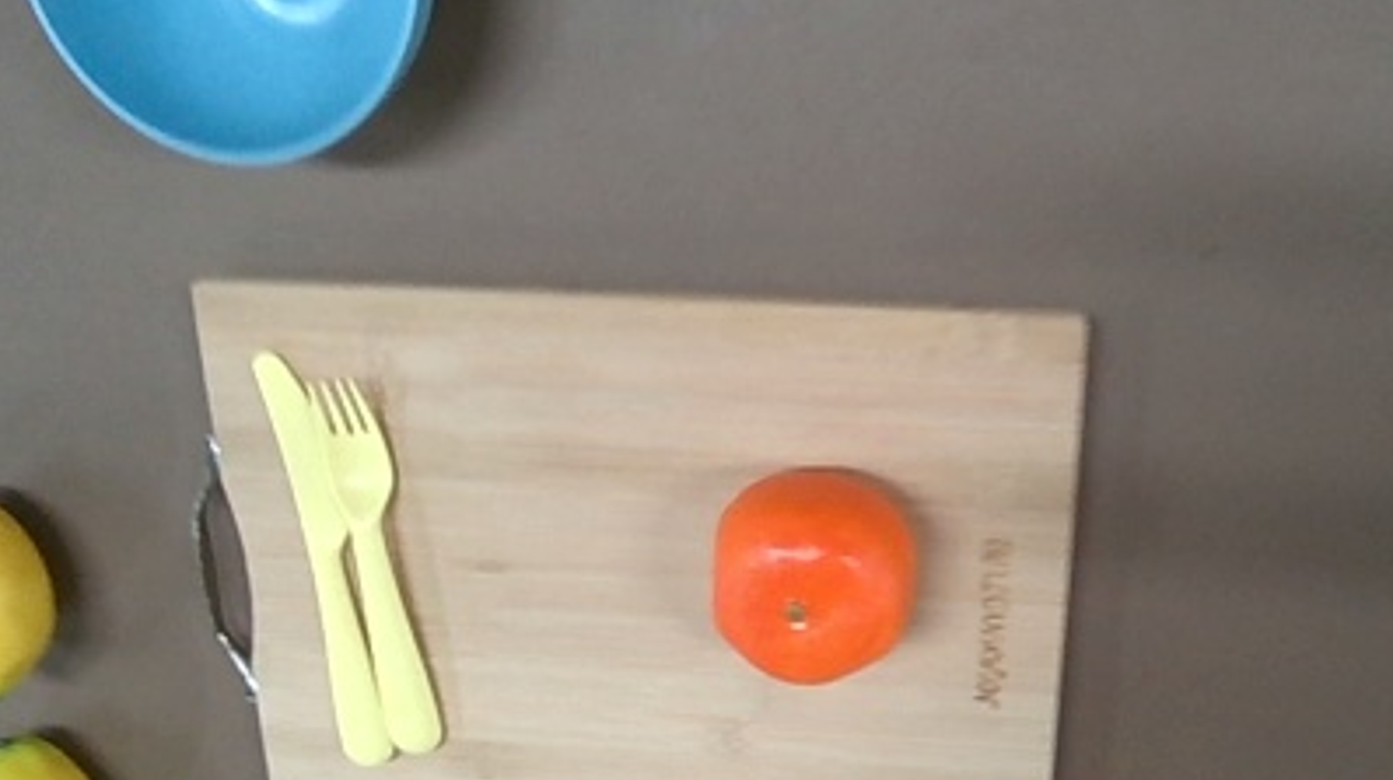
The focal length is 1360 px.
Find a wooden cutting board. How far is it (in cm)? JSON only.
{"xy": [575, 438], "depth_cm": 50.9}
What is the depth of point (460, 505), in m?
0.52
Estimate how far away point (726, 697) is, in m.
0.54
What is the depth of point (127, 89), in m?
0.45
